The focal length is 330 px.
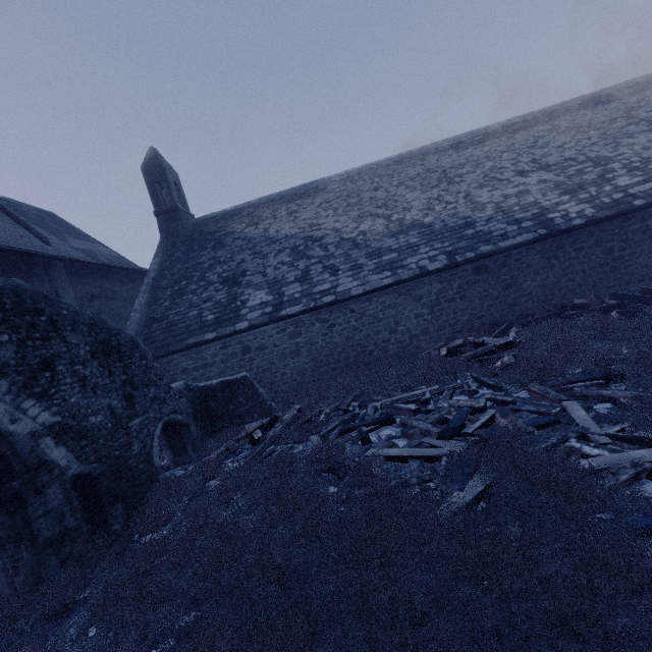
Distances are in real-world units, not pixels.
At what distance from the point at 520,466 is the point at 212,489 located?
488 cm

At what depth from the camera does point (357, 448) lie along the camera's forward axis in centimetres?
608

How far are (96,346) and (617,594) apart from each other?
24.2ft

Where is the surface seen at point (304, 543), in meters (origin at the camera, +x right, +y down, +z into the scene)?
(-0.25, 2.46, 3.68)

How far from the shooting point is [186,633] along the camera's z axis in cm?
303

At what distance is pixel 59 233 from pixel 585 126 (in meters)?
24.4

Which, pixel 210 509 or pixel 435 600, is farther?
pixel 210 509

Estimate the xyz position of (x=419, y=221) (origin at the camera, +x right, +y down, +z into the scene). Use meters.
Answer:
(3.60, -4.03, 12.59)

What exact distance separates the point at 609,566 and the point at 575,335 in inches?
281

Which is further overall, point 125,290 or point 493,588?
point 125,290

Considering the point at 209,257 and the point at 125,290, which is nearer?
the point at 209,257

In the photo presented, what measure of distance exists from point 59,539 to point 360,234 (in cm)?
1179

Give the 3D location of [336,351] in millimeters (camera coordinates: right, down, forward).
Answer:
(366, 888, 11141)

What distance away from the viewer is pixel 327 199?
15.5 m

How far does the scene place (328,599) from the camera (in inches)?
114

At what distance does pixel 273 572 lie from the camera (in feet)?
11.5

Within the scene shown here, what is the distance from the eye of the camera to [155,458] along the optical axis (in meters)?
6.57

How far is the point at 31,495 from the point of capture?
4277 millimetres

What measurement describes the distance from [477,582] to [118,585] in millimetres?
3920

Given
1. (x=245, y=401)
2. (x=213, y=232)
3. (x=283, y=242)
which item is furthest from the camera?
(x=213, y=232)

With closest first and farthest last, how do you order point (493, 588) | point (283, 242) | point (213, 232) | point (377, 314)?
point (493, 588)
point (377, 314)
point (283, 242)
point (213, 232)

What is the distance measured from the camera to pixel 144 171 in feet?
53.6

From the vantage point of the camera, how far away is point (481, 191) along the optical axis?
13.0m
